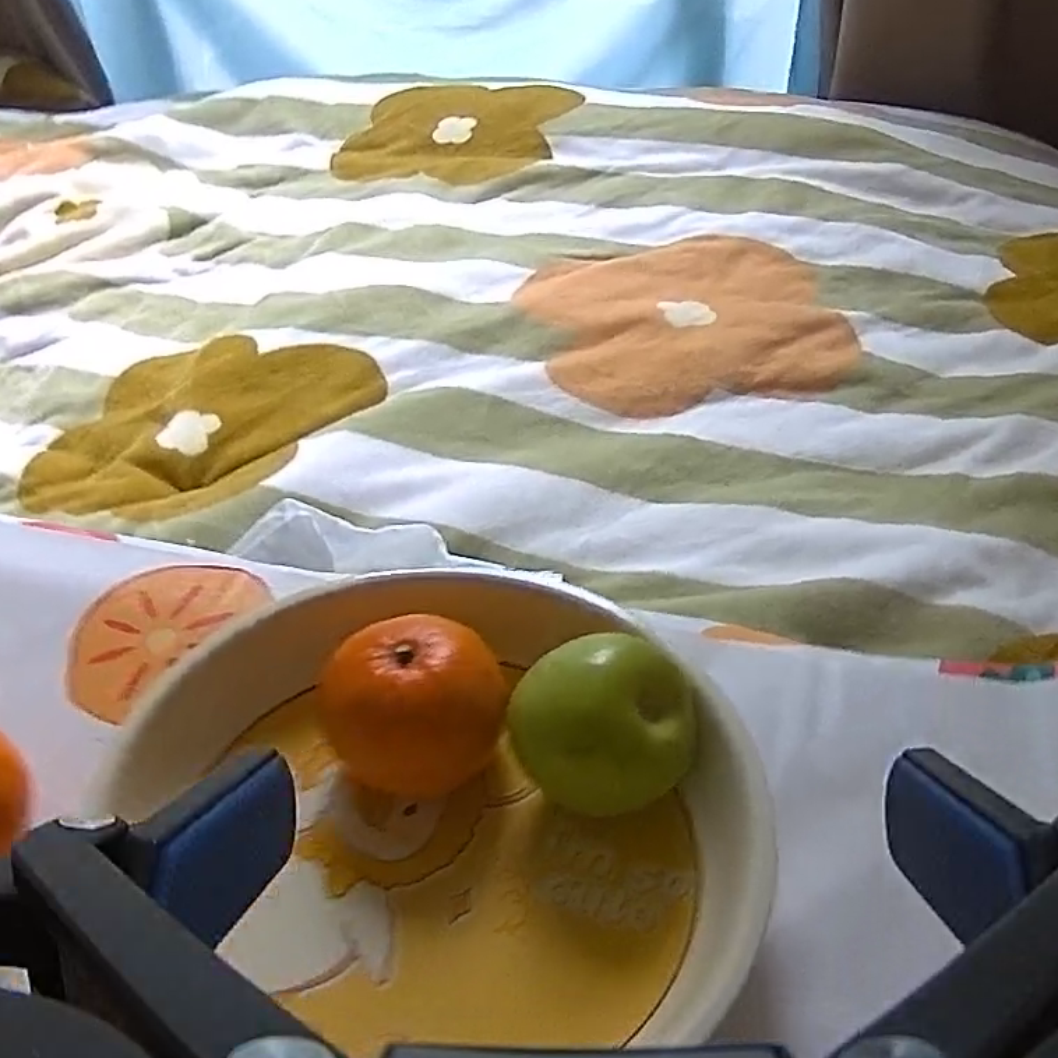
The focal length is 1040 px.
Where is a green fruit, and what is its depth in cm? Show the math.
Position in the image: (605, 713)
Edge pixels: (524, 765), (690, 682)
Size in pixels = √((690 − 524)² + (765 − 682)²) = 186 px
Real size ≈ 5.3 cm
Distance = focal length × real size / size in pixels = 1040 × 5.3 / 186 = 29.6 cm
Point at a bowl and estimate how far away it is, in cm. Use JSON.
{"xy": [557, 889], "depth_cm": 29.1}
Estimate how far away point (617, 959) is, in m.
0.273
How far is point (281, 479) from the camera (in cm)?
69.9
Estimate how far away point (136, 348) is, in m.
0.882
